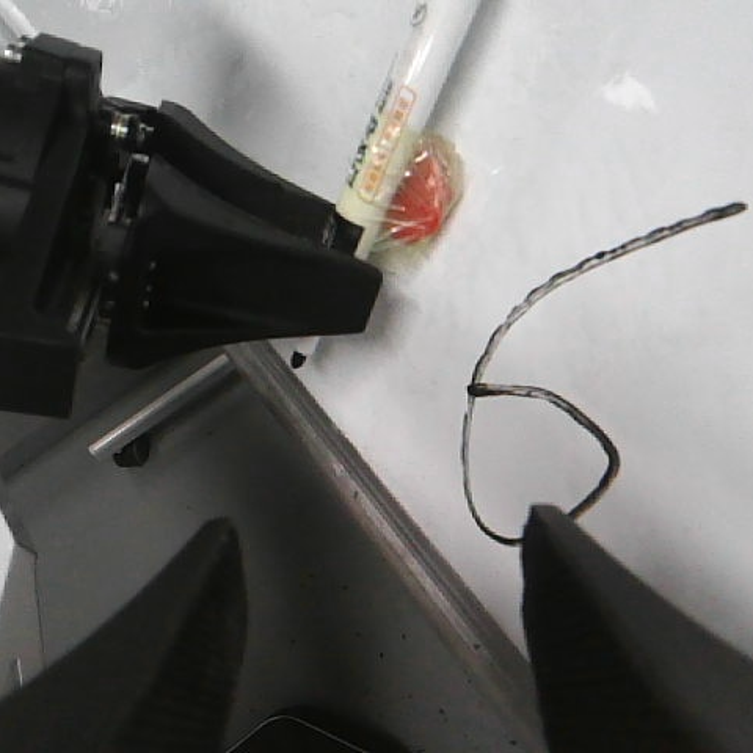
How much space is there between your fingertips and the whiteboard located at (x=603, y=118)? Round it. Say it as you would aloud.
Thirteen centimetres
